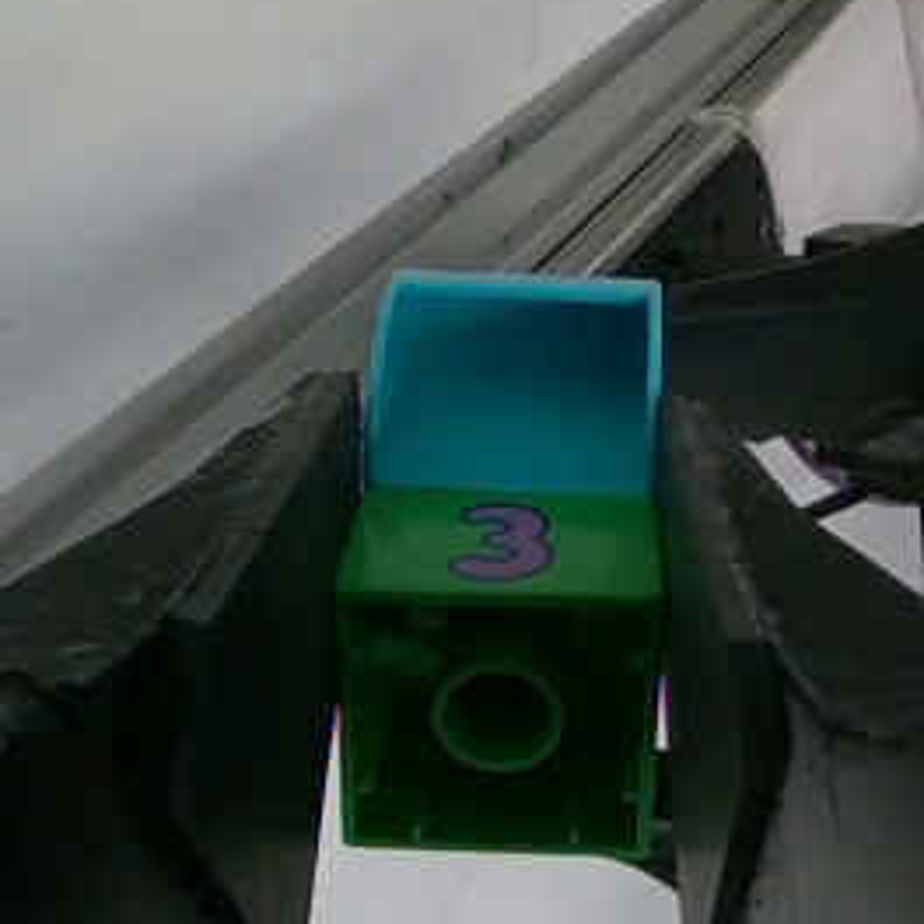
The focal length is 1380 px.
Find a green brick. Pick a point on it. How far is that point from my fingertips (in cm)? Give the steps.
Where the fingertips would meet: pixel (503, 422), depth ≈ 14.9 cm
Green brick: pixel (502, 614), depth ≈ 12.9 cm
Forward = object depth - fingertip depth = 12.9 - 14.9 = -2.0 cm
Right of the fingertips ≈ 0.1 cm
Down from the fingertips ≈ 1.6 cm
Total distance = √(forward² + right² + down²) = √((-2.0)² + 0.1² + 1.6²) = 2.6 cm
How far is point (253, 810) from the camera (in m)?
0.094
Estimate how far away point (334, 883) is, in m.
0.393
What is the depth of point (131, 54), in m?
0.332
